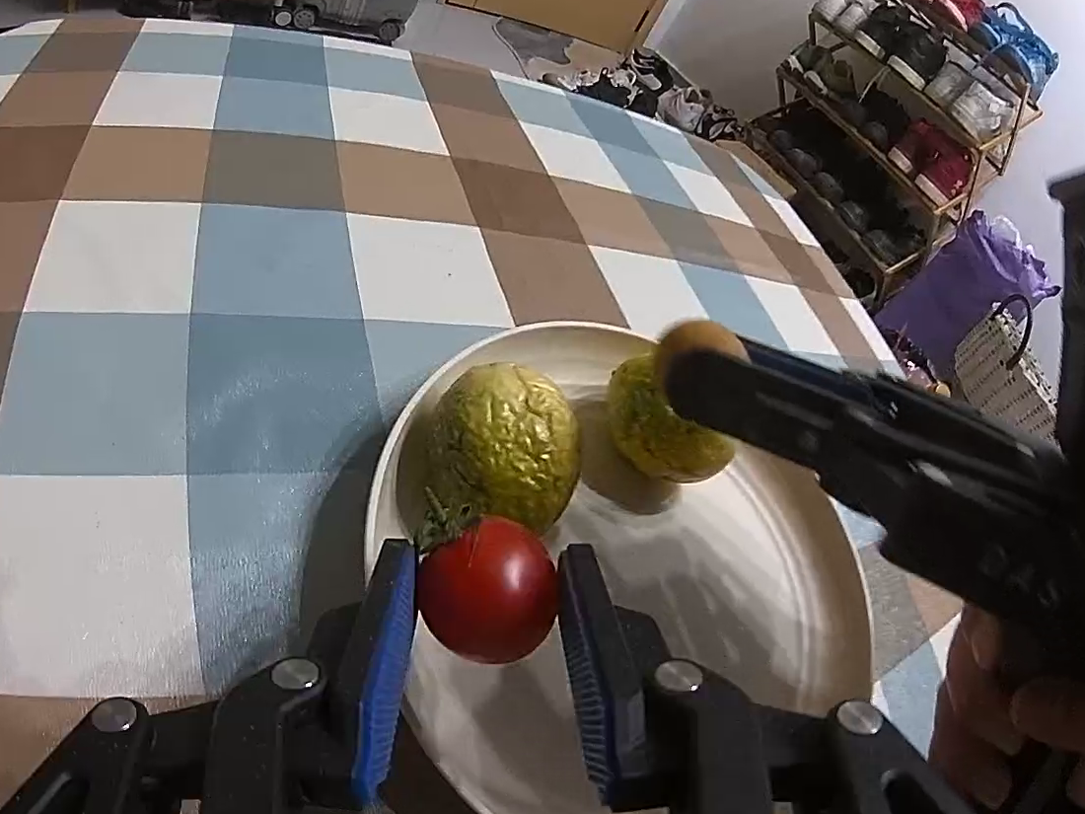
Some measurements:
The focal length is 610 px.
Q: I need the width of the red tomato at (489, 604). Give it in centimeters.
A: ~2.9cm
Q: Find the distance between the checked tablecloth at (109, 278) and the white plate at (780, 574). Give it in centimeters.
A: ~30.2cm
Q: Estimate how far from the lens the white plate at (780, 574) is. Give it in centimeters.
A: ~23.4cm
Q: the red tomato at (489, 604) or the checked tablecloth at (109, 278) nearer to camera
A: The red tomato
